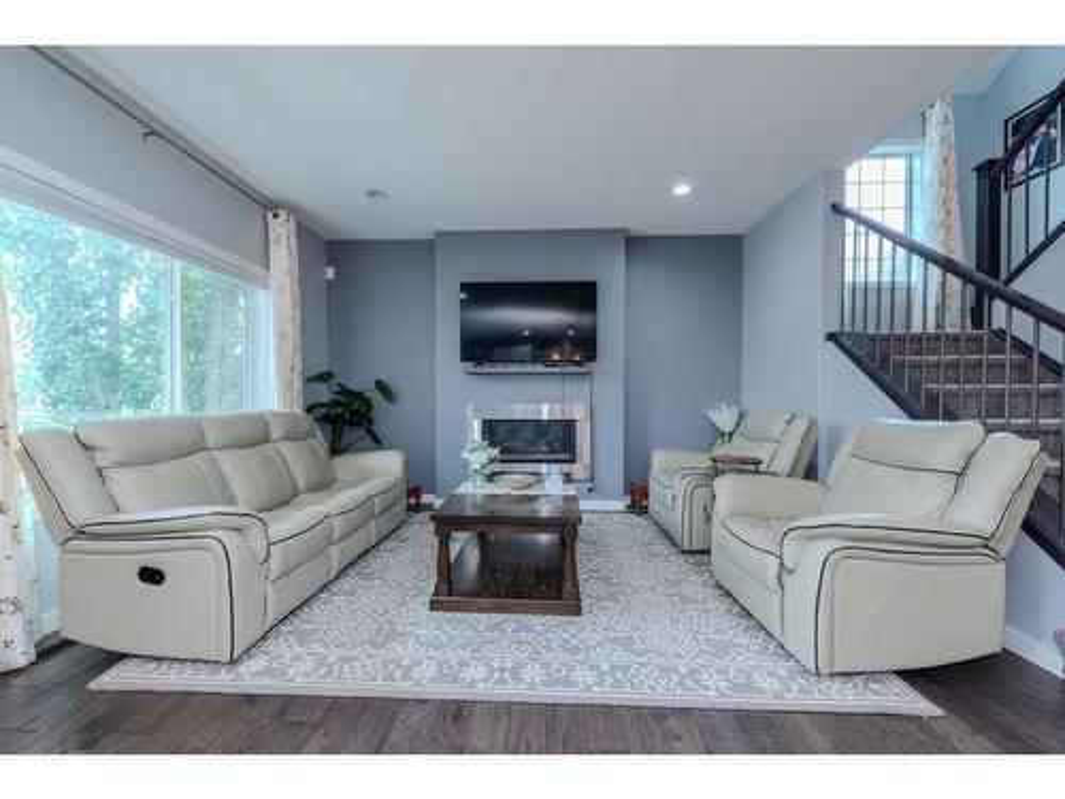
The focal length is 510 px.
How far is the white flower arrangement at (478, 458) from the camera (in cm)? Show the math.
Opposite edges: (481, 439), (481, 477)
Real size: about 24.7 cm
Size in the image = 477 - 439 = 38 px
Depth = focal length * real size / size in the image = 510 * 24.7 / 38 = 331.5 cm
